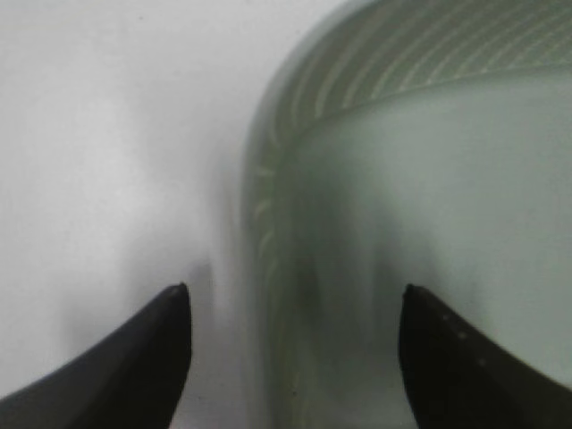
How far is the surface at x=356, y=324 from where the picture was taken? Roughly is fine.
17 centimetres
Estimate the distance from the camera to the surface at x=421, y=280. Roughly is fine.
17 centimetres
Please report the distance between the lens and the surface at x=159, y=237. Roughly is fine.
16 centimetres
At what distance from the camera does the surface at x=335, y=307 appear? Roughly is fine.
17 centimetres
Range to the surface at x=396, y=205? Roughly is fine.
17 centimetres
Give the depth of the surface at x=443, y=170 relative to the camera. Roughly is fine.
17 centimetres
